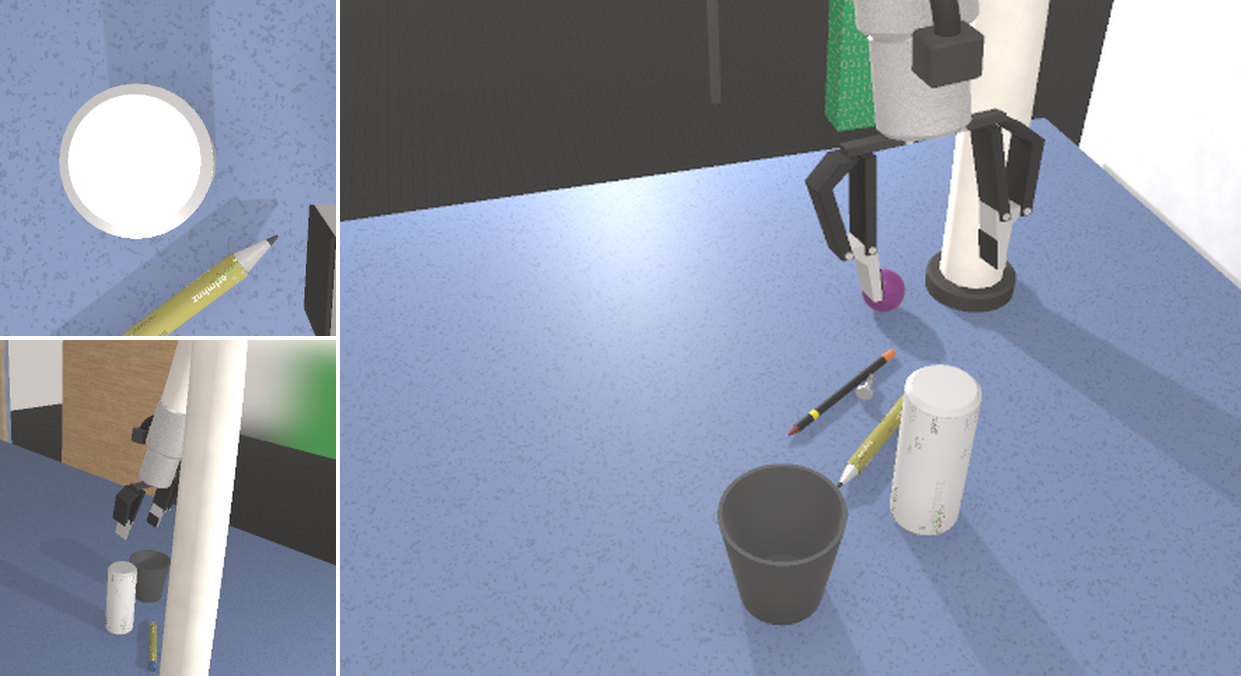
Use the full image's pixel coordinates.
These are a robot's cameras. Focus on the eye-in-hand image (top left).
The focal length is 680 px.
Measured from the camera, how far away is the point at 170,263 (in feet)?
1.195

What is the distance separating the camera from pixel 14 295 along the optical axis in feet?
1.217

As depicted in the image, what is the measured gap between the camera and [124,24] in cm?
36.5

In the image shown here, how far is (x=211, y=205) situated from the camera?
1.188 feet

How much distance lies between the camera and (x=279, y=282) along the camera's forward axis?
1.180 feet

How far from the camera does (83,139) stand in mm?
231

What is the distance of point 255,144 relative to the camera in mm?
360

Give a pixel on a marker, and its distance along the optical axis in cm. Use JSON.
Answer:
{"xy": [158, 325], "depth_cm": 35.1}

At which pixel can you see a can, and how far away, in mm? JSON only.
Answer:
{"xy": [136, 161], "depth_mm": 230}
